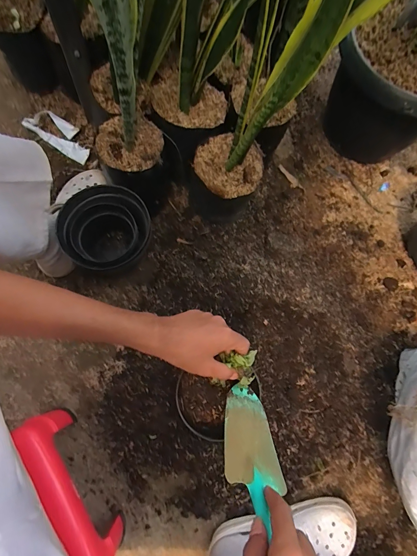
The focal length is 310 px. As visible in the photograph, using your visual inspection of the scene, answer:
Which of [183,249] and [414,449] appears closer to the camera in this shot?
[414,449]

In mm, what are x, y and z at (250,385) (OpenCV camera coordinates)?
(62, 158, 451)

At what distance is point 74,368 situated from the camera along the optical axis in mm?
659

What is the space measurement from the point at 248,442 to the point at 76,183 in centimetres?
67.1

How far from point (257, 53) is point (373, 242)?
1.858 ft

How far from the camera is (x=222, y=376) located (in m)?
0.397

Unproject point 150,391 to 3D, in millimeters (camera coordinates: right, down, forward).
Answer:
(-119, 235, 635)

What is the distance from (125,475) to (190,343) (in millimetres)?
414

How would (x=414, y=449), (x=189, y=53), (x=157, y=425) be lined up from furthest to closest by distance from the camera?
(x=157, y=425), (x=189, y=53), (x=414, y=449)

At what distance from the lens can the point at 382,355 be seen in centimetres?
69.7

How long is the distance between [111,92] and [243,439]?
2.332ft

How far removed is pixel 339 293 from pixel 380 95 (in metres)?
0.431

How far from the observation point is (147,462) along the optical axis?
609mm

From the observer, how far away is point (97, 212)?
23.86 inches

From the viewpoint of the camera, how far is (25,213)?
0.508m

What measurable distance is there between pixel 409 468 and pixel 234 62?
891 millimetres

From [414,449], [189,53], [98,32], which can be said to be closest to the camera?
[414,449]

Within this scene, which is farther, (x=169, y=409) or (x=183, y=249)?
(x=183, y=249)

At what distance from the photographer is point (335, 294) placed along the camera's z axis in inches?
27.66

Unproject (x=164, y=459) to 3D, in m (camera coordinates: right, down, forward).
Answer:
(-0.088, 0.359, 0.607)

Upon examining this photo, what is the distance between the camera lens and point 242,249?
28.92 inches

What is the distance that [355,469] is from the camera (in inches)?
24.51
